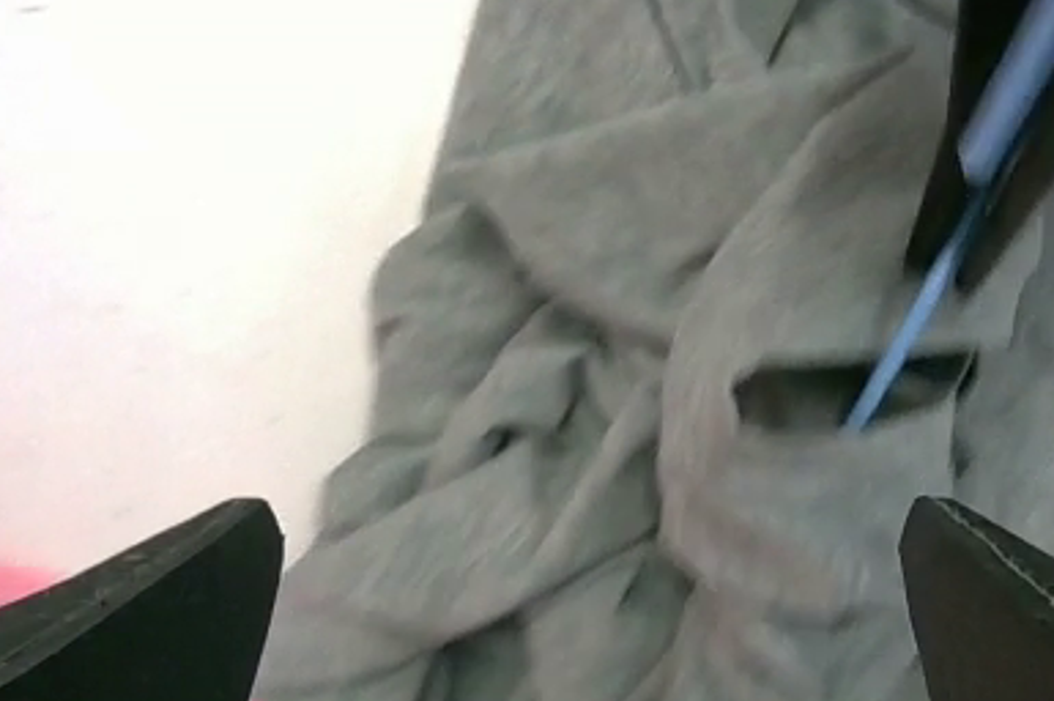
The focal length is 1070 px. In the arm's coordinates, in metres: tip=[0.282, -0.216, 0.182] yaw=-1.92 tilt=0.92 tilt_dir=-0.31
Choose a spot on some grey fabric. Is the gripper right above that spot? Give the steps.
Grey fabric: pixel (598, 598)
Going straight down, the gripper lands at: (628, 486)
Offset right in the image ~ -0.008 m
Offset up in the image ~ -0.027 m
Image right, in the arm's axes = (cos(yaw), sin(yaw)) = (cos(-1.92), sin(-1.92)) = (-0.342, -0.940)
Image up, in the arm's axes = (-sin(yaw), cos(yaw)) = (0.940, -0.342)
Move = offset right * image right + offset up * image up = -0.008 * (-0.342, -0.940) + (-0.027) * (0.940, -0.342) = (-0.023, 0.017) m
New position = tip + move = (0.282, -0.216) + (-0.023, 0.017) = (0.259, -0.199) m
Distance to move = sqrt((-0.023)**2 + 0.017**2) = 0.029 m
Lined up (within 0.02 m)? 0.029 >= 0.02, so no
